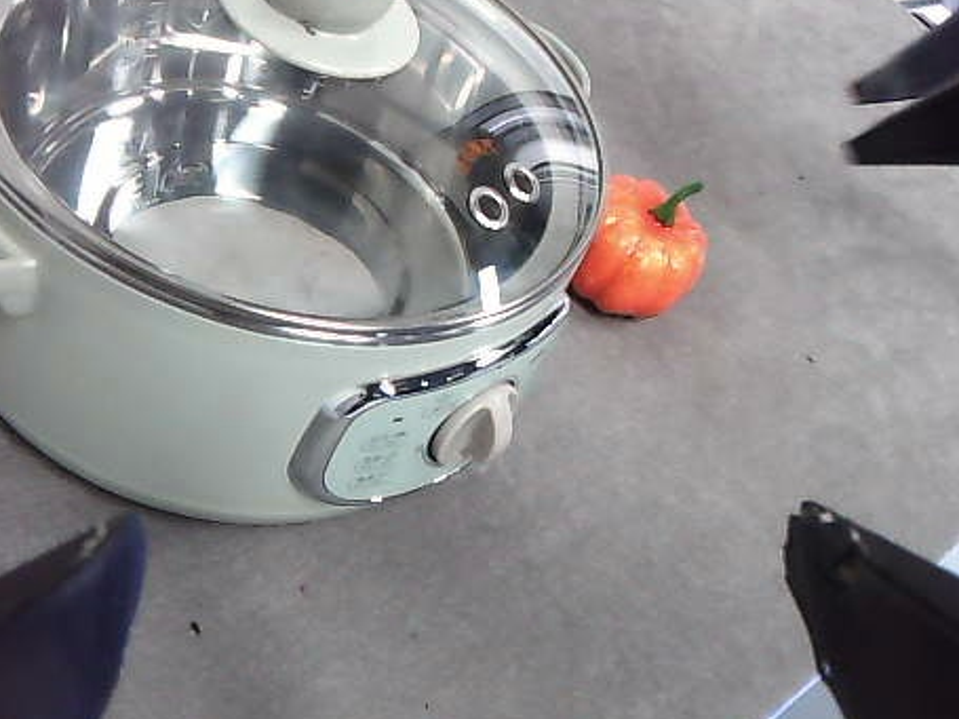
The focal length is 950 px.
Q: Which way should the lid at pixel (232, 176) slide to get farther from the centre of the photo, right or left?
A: left
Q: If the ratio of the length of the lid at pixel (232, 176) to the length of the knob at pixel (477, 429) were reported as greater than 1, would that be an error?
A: no
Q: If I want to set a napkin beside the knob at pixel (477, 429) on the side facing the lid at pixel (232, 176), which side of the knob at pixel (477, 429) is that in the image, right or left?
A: left
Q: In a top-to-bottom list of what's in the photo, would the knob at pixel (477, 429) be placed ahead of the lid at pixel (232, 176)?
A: no
